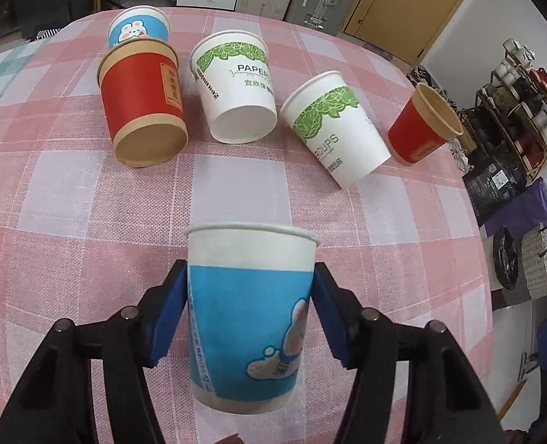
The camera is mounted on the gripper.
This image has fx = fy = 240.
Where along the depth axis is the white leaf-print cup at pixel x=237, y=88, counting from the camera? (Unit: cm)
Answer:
Estimated at 15.3 centimeters.
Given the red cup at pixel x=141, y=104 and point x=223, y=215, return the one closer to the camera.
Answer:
The red cup at pixel x=141, y=104, it seems.
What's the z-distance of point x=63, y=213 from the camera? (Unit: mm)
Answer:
The depth is 132 millimeters.
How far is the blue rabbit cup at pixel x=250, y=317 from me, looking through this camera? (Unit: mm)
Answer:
Maybe 90 millimeters.
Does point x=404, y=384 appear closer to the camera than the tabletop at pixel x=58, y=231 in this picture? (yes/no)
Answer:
No.
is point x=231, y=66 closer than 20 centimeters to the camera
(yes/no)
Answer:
Yes.
